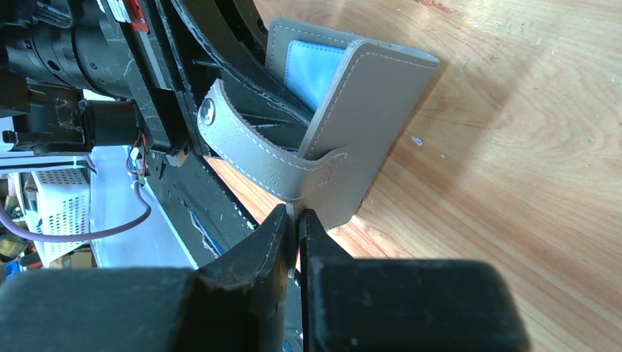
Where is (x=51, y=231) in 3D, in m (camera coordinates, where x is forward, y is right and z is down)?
(0.772, -0.636, 0.142)

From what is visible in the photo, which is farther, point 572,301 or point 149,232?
point 149,232

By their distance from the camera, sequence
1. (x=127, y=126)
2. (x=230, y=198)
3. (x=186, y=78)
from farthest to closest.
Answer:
(x=127, y=126) → (x=230, y=198) → (x=186, y=78)

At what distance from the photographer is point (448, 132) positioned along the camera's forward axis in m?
0.156

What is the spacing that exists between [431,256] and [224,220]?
0.220 meters

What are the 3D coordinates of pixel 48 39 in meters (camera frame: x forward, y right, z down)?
(0.154, -0.128, -0.067)

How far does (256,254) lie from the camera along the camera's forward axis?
8.6cm

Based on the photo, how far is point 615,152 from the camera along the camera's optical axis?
4.50 inches

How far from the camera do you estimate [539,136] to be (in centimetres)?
13.0

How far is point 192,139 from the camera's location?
0.179 metres

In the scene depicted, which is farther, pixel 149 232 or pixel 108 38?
pixel 149 232

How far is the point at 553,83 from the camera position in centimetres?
12.5

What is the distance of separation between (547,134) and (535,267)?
57mm

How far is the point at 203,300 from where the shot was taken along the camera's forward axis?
0.040 m

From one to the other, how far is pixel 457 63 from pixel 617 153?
0.233 ft

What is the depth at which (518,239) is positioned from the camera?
0.139 m

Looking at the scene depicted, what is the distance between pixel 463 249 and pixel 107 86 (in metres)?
0.200

